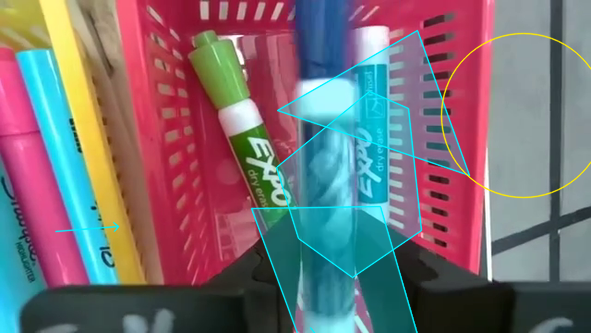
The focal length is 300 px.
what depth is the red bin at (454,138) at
11.8 centimeters
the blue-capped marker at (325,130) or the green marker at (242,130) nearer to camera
the blue-capped marker
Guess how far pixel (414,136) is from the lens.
13.6 centimeters
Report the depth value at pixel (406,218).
14.8 centimeters
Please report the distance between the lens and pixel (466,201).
11.7 centimeters
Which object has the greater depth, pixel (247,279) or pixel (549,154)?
pixel (549,154)
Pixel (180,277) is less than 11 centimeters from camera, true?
yes
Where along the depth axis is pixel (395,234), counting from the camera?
8.2 centimeters
